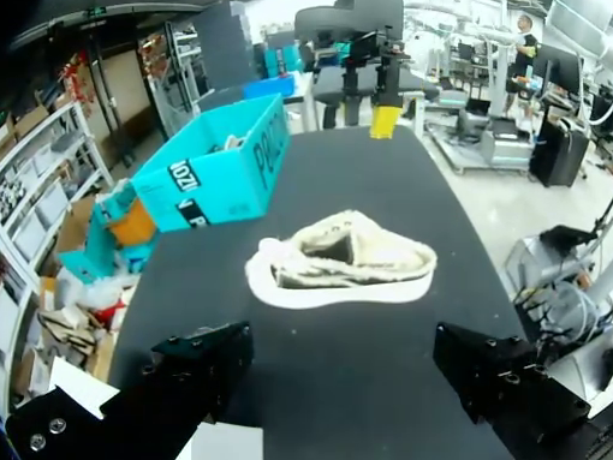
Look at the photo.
Q: For the log: distance between the shoebox at pixel column 221, row 166 and the spot at pixel column 432, row 53? No need to be exact.
A: about 4535 mm
Q: Could you estimate how far the shoebox at pixel column 221, row 166 is from the camera? No need to be exact.
A: about 431 mm
Q: What's the camera depth reading for the shoe at pixel column 341, row 267? No need to be exact.
A: about 270 mm
Q: How far does the spot at pixel column 432, row 53 lie from the point of view of this shot? No need to be exact.
A: about 3148 mm
Q: From where the camera stands, is the spot at pixel column 138, row 344 or the spot at pixel column 275, row 404 closer?
A: the spot at pixel column 275, row 404
